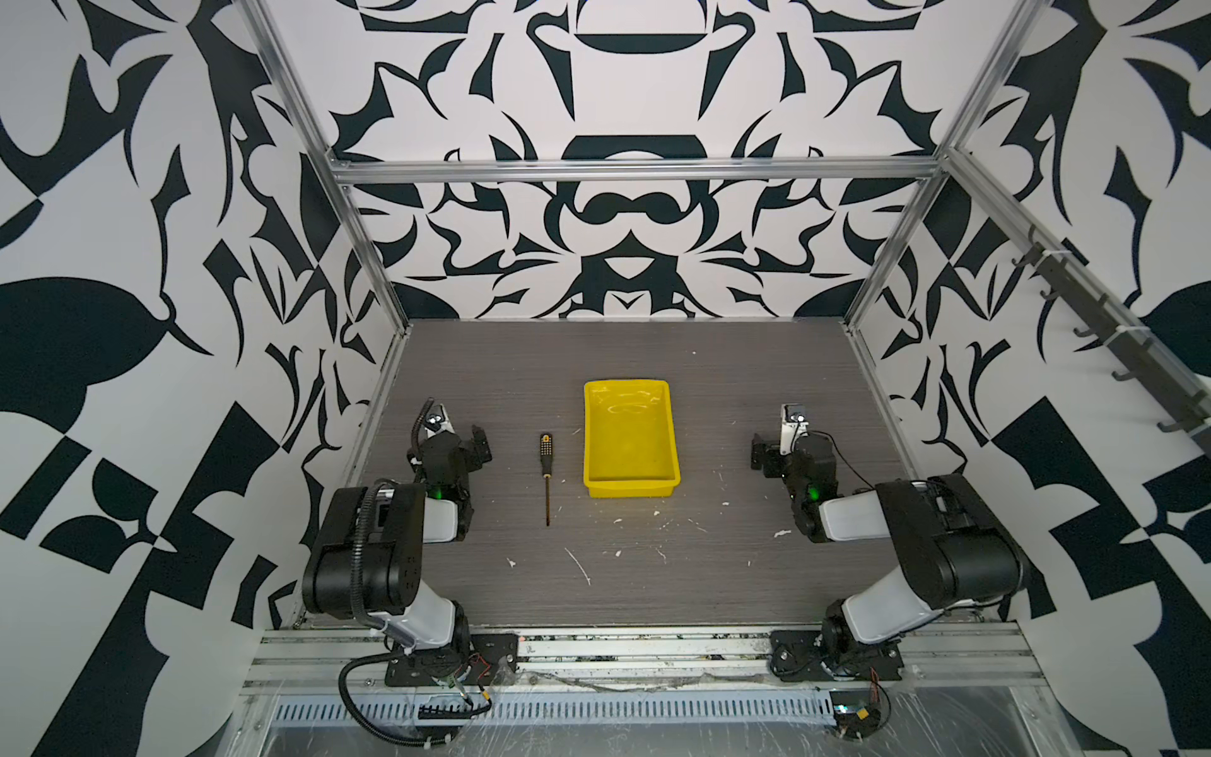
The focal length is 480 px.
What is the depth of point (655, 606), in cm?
81.0
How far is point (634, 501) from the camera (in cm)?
92.4
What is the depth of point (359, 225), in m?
1.040
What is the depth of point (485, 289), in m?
1.204
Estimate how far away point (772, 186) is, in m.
1.007
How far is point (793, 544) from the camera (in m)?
0.871
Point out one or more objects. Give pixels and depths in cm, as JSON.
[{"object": "aluminium base rail", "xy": [736, 650], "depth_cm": 76.9}]
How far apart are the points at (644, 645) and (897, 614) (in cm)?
38.4
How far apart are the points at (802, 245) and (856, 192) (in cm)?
15.3
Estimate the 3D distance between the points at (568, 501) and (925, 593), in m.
0.603
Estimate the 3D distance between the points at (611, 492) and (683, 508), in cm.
14.5
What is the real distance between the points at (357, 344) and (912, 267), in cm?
125.6
